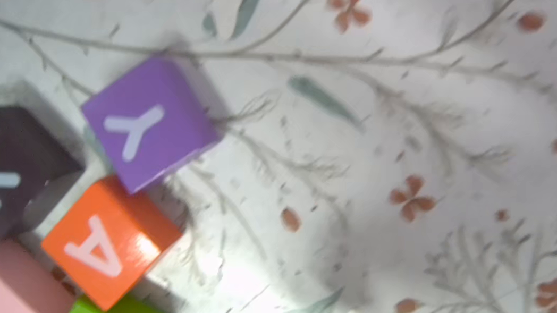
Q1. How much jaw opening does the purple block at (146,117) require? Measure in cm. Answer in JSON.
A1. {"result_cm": 3.2}

